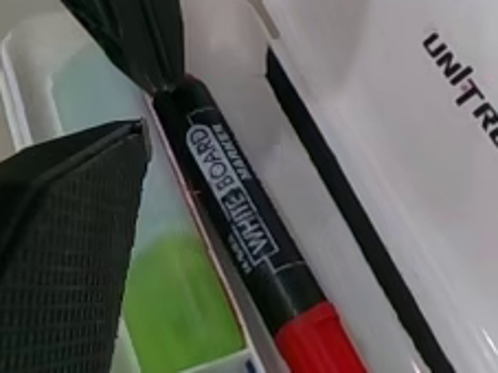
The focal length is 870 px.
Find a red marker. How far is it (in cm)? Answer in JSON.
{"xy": [301, 317], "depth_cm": 21.9}
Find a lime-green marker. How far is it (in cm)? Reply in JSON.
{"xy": [178, 317], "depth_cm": 20.8}
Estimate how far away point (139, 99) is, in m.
0.264
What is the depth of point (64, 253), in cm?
7.8
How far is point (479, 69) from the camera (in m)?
0.232
